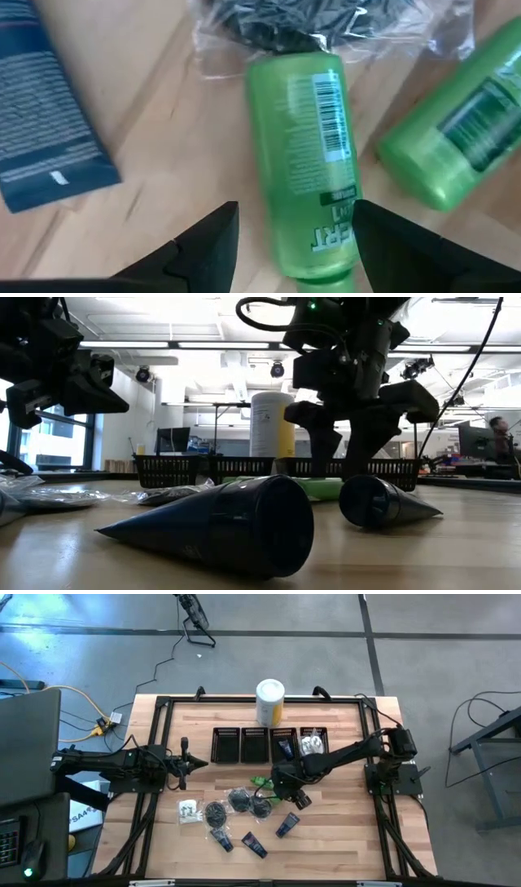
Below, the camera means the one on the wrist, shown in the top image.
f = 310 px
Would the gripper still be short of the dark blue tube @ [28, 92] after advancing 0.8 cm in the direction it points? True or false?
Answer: True
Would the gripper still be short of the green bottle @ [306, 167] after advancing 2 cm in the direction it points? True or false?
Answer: False
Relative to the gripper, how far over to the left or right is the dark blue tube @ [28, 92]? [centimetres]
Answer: Left 10.2 cm
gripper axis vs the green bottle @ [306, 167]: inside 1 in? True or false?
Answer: True
